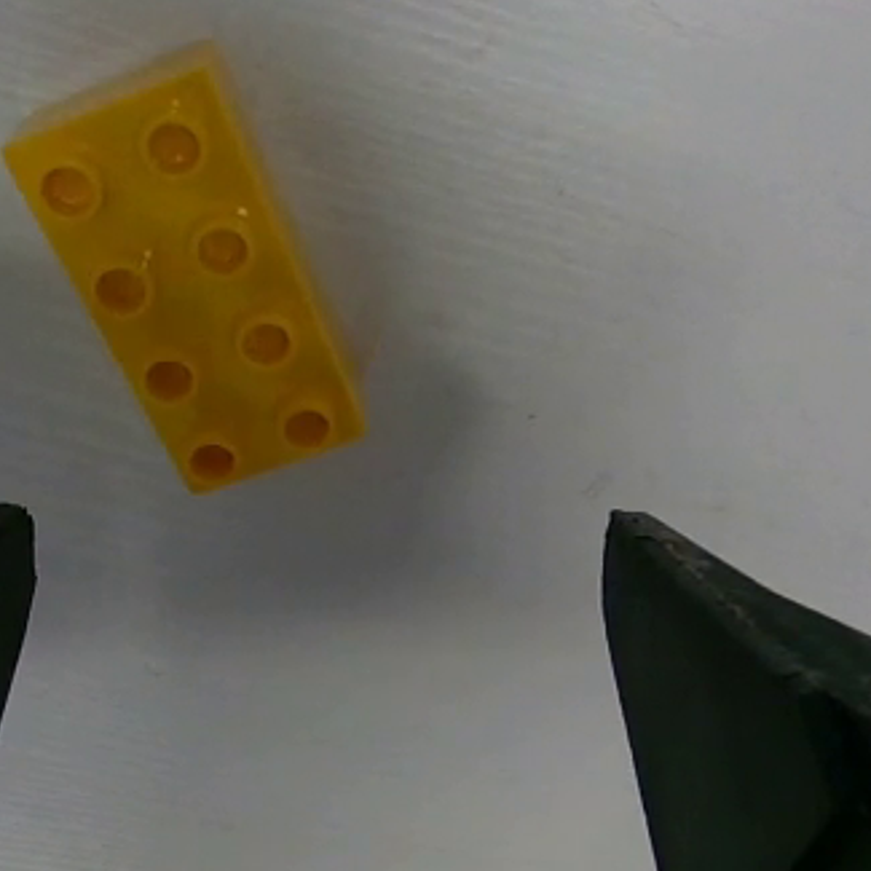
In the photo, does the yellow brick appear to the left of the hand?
yes
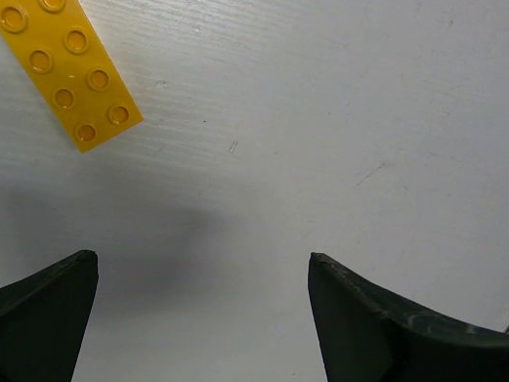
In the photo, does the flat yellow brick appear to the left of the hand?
yes
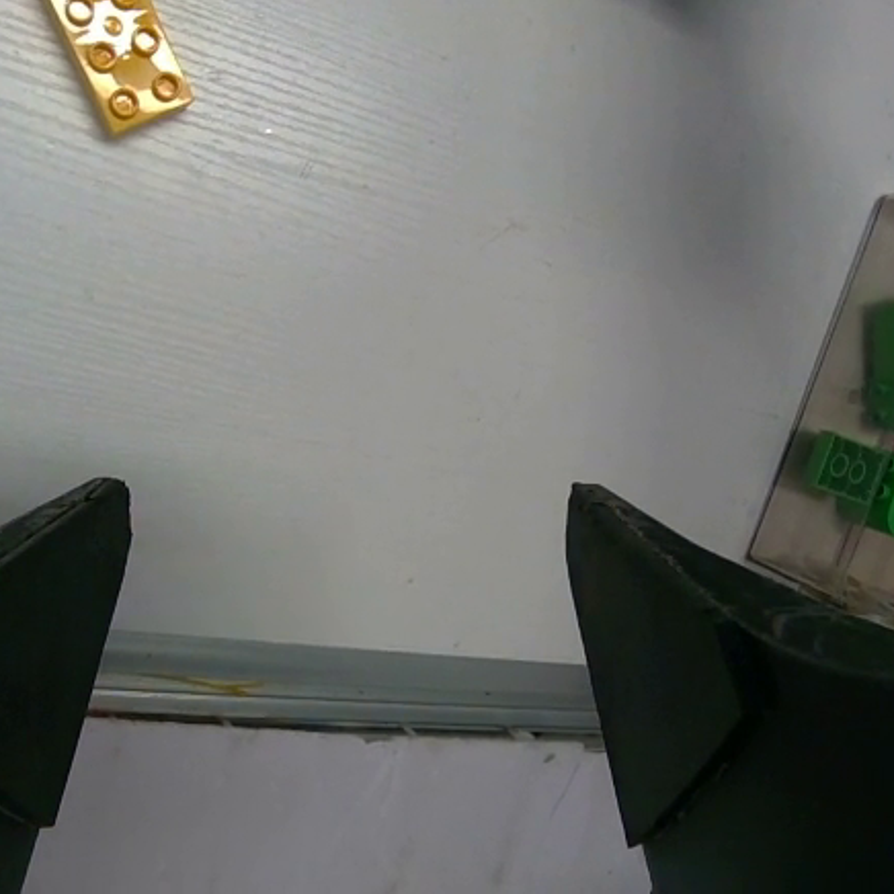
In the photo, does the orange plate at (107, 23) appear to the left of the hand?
yes
